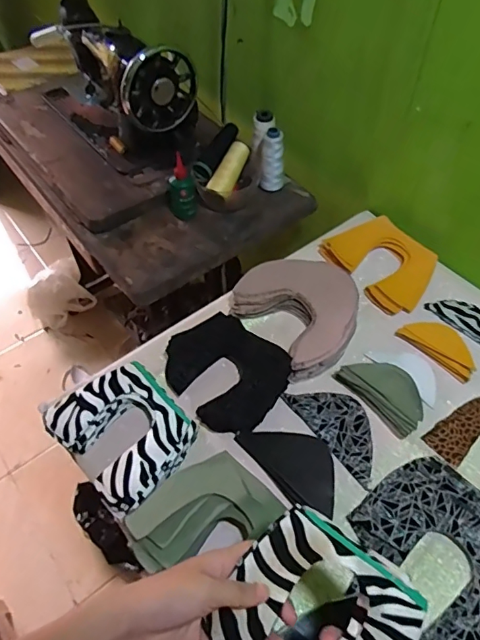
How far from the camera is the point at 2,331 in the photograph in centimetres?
157.6

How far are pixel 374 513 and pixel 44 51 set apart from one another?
1.20 meters

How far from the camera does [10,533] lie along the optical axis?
1.26 meters

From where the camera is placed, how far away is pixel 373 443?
591 mm

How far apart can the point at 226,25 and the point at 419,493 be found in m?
0.83

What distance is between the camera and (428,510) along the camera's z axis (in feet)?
1.74

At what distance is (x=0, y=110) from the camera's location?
1022mm

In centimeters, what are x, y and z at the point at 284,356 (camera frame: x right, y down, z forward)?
(6.0, 4.9, 65.2)

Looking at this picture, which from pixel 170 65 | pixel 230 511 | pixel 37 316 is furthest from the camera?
pixel 37 316

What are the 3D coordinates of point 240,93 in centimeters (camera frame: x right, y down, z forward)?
(0.2, -44.0, 93.3)

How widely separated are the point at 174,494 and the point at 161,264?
1.283 feet

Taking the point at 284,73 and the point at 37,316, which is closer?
the point at 284,73

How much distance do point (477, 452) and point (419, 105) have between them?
0.47 m

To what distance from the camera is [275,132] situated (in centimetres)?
81.0

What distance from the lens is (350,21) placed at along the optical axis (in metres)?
0.69

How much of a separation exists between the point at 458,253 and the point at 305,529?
1.702 feet

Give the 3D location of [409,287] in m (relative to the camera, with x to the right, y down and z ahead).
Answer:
(0.260, -0.050, 0.733)

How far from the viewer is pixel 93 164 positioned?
91.7cm

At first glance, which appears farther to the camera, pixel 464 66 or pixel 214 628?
pixel 464 66

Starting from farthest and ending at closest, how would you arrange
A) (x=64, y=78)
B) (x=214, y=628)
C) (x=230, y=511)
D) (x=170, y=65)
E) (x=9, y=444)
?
(x=9, y=444) > (x=64, y=78) > (x=170, y=65) > (x=230, y=511) > (x=214, y=628)

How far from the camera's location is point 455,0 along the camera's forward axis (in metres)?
0.56

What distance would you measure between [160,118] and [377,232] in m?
0.41

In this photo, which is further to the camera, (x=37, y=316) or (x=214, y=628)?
(x=37, y=316)
